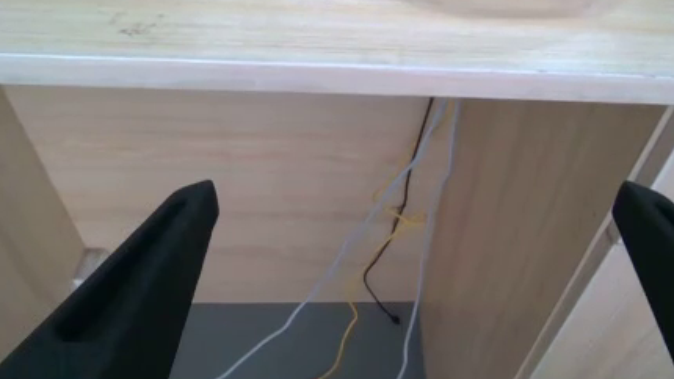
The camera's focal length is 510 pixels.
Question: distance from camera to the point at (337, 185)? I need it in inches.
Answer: About 39.3 in.

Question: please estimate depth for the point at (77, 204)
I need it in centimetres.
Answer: About 105.2 cm.

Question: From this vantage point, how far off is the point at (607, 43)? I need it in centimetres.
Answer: About 31.8 cm.

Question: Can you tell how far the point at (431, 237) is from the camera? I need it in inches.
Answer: About 42.5 in.

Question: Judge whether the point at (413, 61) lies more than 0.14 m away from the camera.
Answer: Yes.

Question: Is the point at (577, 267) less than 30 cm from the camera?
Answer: No.

